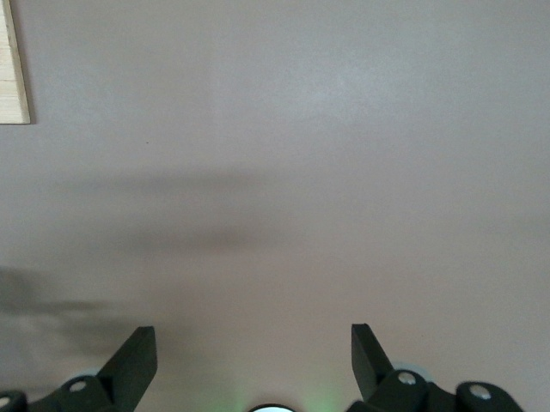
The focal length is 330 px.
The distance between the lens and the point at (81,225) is 58 centimetres.
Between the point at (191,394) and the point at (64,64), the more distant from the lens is the point at (191,394).
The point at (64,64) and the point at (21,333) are 50 centimetres apart.
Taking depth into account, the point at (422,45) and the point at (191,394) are 75 centimetres apart.
